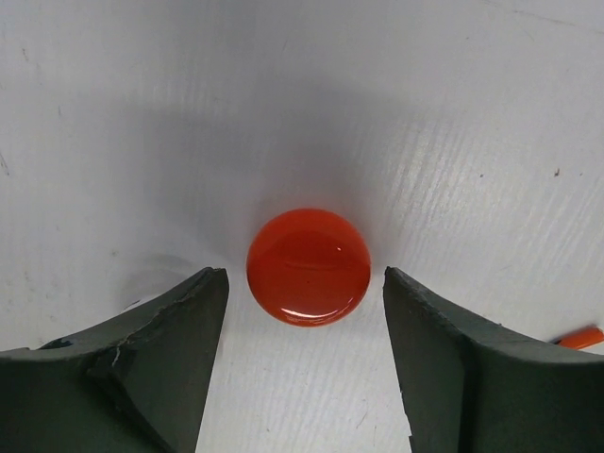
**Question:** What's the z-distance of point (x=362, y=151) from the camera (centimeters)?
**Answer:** 14.2 centimeters

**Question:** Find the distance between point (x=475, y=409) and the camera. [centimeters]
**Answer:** 6.7 centimeters

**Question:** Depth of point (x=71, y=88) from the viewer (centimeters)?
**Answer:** 13.7 centimeters

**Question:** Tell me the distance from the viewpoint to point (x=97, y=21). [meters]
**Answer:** 0.130 meters

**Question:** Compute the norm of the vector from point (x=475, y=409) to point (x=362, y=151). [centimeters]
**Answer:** 9.9 centimeters

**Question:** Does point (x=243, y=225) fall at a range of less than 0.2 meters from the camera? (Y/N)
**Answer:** Y

